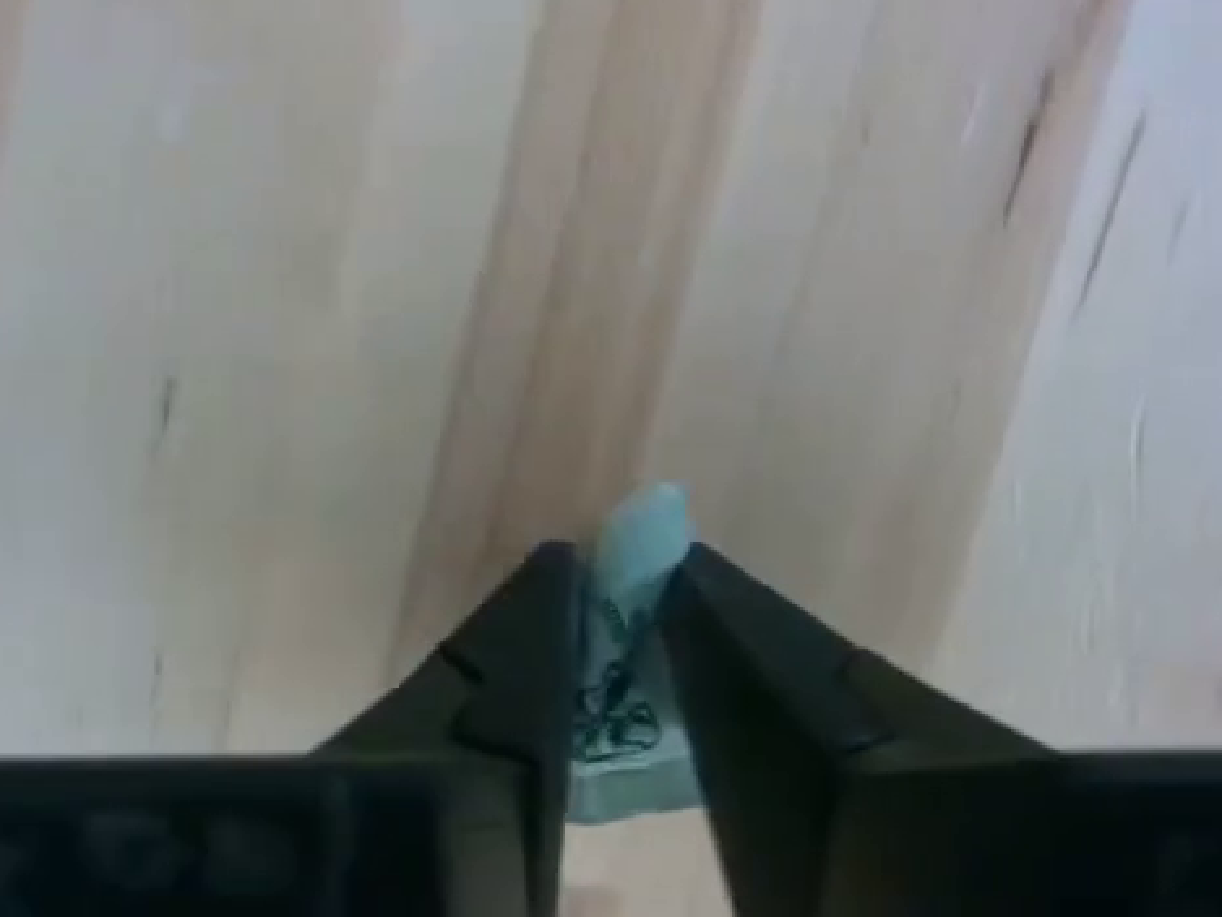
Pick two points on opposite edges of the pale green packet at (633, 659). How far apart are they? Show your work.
Physical span ≈ 3.8 cm
Endpoints: (633, 496), (633, 814)
Span in pixels = 814 - 496 = 318 px
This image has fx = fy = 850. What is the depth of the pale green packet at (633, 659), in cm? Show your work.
Depth = focal length * physical span / span in pixels = 850 * 3.8 / 318 = 10.2 cm
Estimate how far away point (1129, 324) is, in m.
0.105
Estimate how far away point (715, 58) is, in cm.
10.4
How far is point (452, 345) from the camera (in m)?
0.107
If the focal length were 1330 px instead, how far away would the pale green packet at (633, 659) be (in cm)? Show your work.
Depth = focal length * physical span / span in pixels = 1330 * 3.8 / 318 = 15.9 cm
